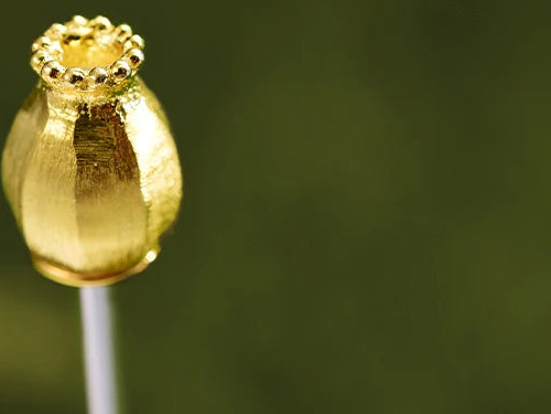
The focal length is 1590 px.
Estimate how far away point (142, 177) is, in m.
0.060
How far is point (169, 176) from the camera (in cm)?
6.1
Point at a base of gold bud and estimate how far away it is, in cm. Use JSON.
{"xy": [89, 277], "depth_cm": 6.1}
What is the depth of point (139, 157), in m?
0.060
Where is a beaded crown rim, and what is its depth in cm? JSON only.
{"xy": [87, 75], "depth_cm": 5.9}
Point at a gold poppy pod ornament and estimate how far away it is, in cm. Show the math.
Pixel: (92, 157)
Edges: (80, 16), (96, 283)
Span in pixels = √((96 - 80)² + (283 - 16)²) = 267 px
Real span ≈ 1.0 cm
Distance from the camera = focal length · real span / span in pixels = 1590 · 1.0 / 267 = 6.0 cm
